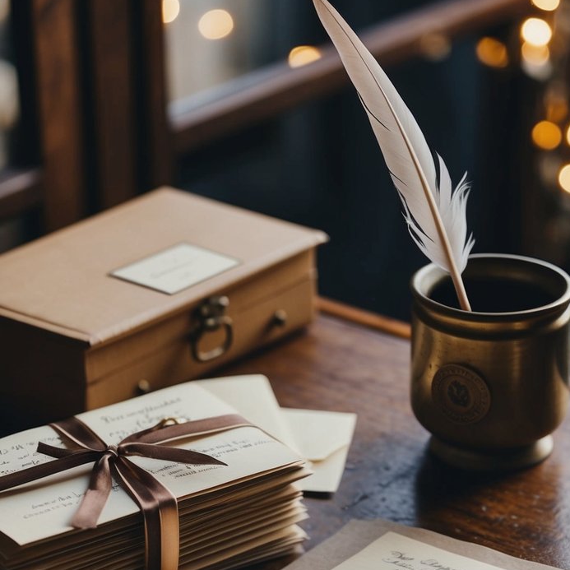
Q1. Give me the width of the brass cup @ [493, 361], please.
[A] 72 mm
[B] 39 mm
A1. A

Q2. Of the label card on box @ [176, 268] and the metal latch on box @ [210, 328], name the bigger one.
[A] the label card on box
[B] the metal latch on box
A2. A

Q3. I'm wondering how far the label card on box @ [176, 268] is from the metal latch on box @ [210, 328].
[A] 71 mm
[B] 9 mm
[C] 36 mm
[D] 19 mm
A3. C

